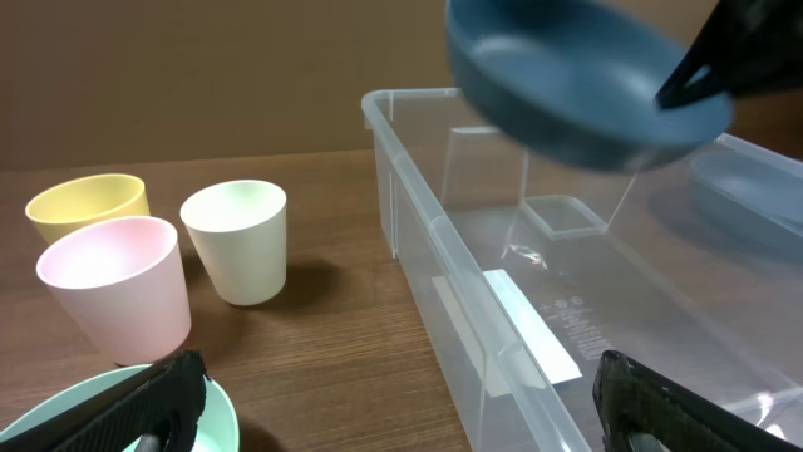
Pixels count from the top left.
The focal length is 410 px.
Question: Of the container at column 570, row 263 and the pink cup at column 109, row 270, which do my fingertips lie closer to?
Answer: pink cup

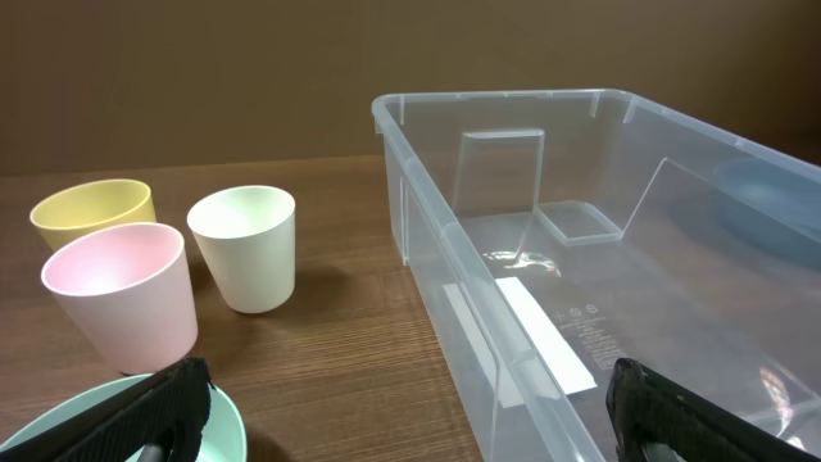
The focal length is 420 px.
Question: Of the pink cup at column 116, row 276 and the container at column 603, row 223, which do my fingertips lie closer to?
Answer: pink cup

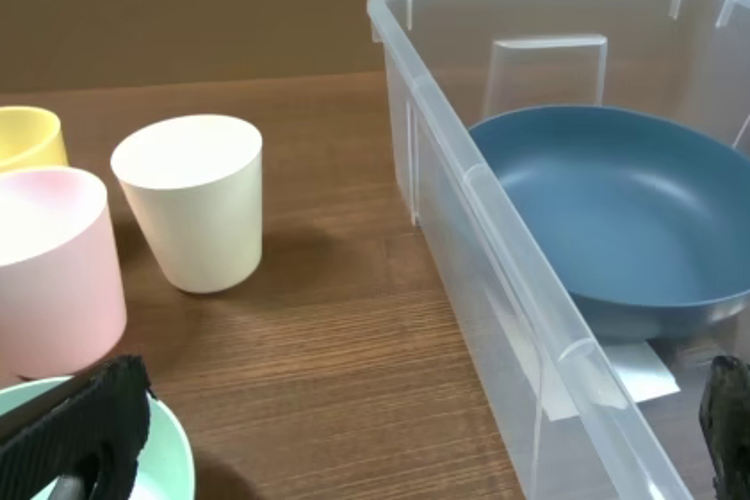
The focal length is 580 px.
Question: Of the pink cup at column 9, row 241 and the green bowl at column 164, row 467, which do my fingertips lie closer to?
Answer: green bowl

